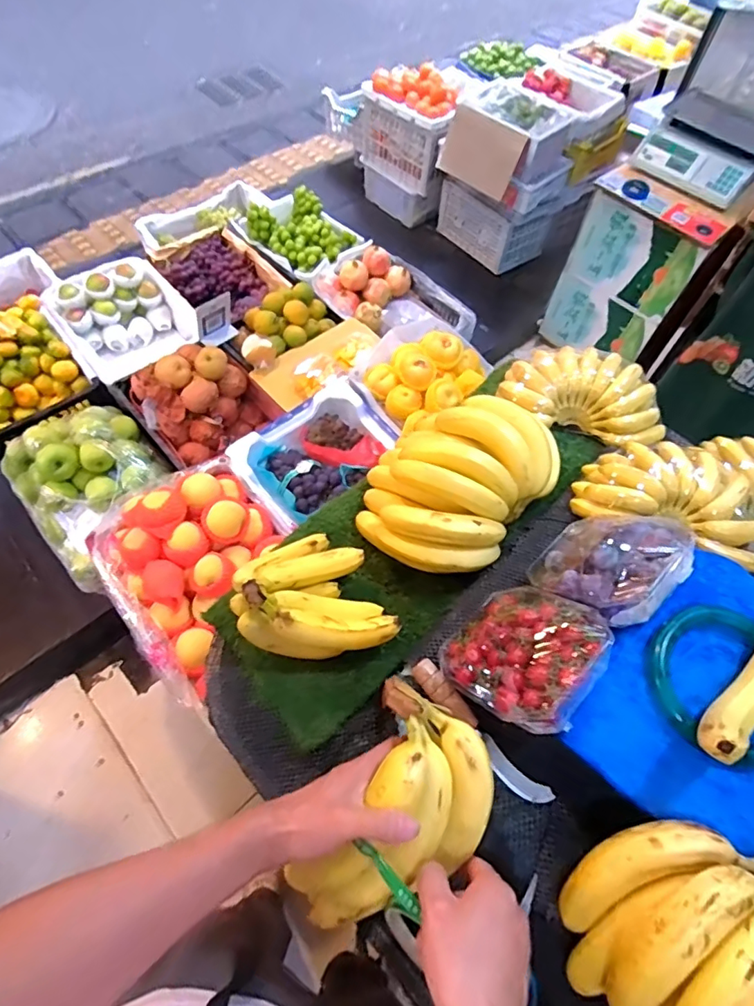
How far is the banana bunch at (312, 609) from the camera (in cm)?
60.1
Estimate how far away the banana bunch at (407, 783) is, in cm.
43.8
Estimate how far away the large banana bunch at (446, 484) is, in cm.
67.2
